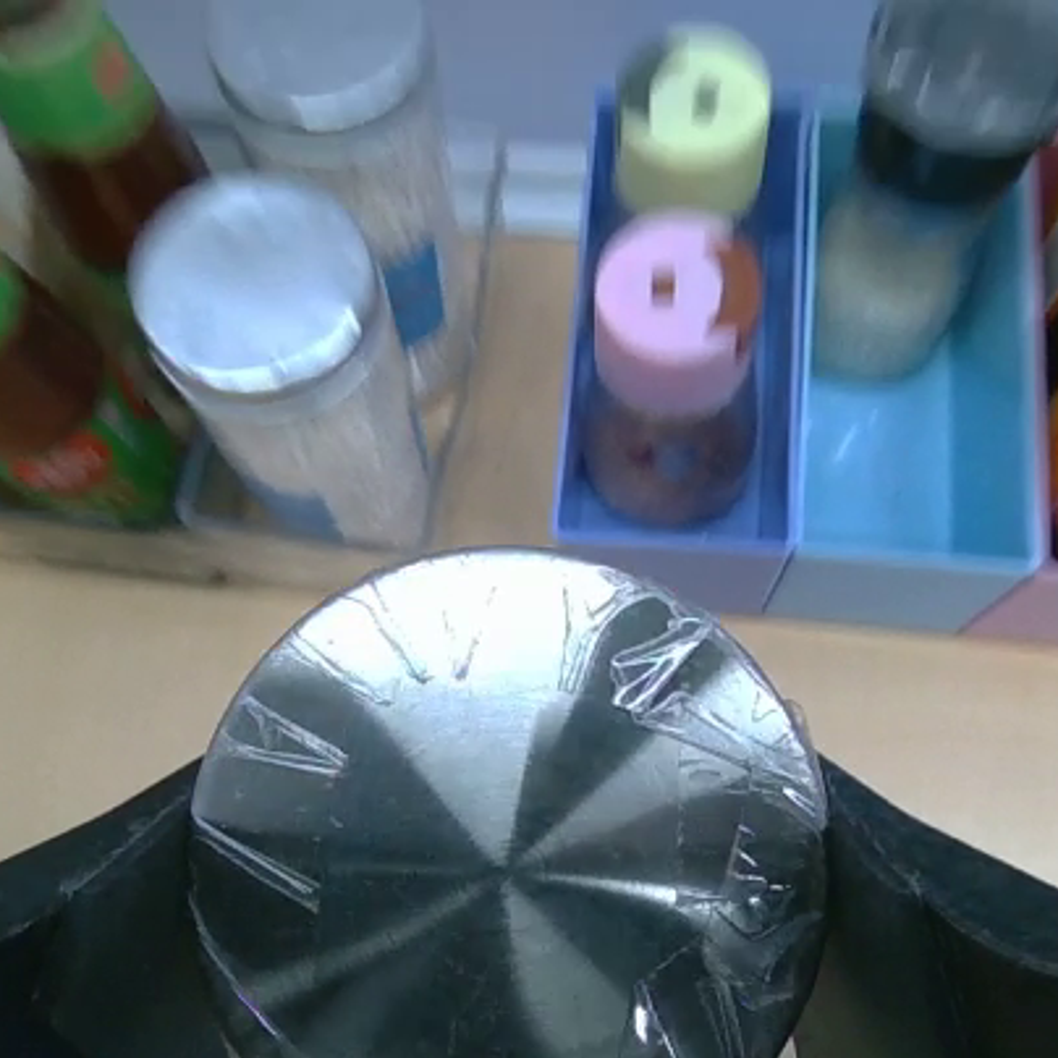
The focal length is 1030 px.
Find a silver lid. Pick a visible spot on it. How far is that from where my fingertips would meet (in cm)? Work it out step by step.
Where the fingertips would meet: pixel (519, 755), depth ≈ 14.9 cm
Silver lid: pixel (252, 276), depth ≈ 27.2 cm
Forward = object depth - fingertip depth = 27.2 - 14.9 = 12.3 cm
Right of the fingertips ≈ -7.6 cm
Down from the fingertips ≈ -11.4 cm
Straight-line distance = √(forward² + right² + down²) = √(12.3² + (-7.6)² + (-11.4)²) = 18.4 cm
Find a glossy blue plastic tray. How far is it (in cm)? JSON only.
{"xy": [724, 564], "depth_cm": 34.9}
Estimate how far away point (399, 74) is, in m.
0.290
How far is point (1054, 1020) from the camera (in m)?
0.061
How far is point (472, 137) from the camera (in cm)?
40.4
